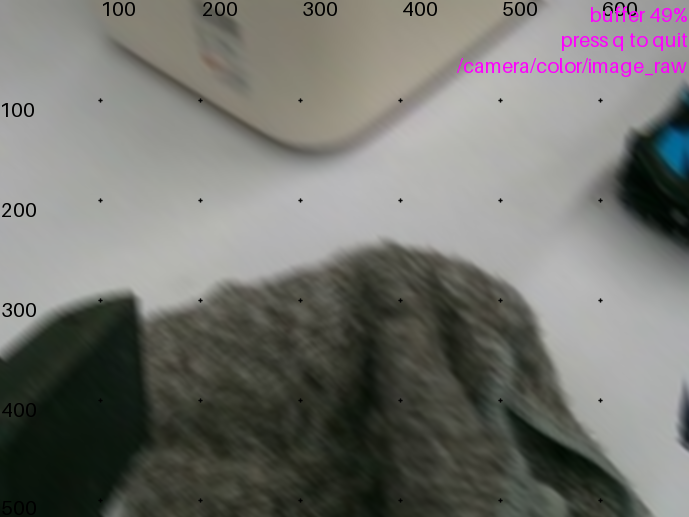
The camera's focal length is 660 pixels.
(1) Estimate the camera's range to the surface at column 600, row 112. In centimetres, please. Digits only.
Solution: 30.2
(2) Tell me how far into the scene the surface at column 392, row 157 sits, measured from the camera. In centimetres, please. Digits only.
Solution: 28.5
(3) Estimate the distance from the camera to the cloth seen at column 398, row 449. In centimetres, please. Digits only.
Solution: 12.7
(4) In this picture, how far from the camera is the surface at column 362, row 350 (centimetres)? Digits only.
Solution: 17.4
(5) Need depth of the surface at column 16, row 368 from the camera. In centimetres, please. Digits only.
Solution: 7.4
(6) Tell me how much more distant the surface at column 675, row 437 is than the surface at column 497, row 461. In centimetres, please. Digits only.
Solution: 9.0
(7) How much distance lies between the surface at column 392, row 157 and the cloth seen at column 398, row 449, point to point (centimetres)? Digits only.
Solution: 17.8
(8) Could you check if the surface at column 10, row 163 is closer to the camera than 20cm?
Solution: No.
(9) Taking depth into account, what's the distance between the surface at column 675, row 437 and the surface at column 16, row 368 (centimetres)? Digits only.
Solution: 20.0
